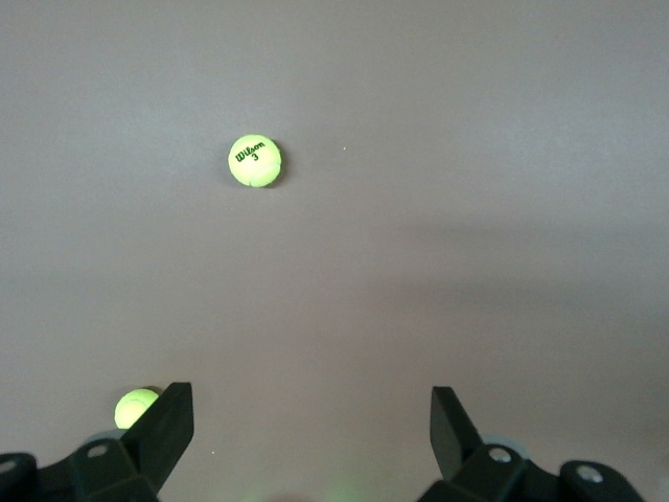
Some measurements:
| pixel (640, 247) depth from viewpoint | 60.5 centimeters. |
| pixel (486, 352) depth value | 63.5 centimeters. |
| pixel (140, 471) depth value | 8.9 centimeters. |
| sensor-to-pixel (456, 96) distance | 56.3 centimeters. |
